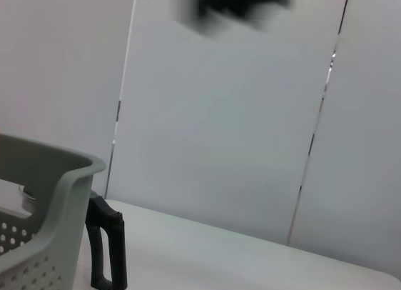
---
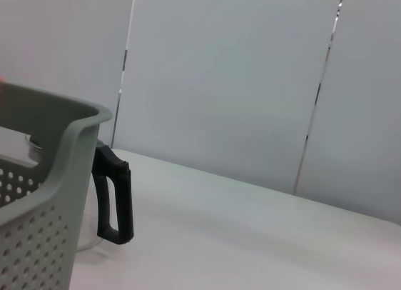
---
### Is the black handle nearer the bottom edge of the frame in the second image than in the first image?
No

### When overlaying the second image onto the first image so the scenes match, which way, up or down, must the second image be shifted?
Down

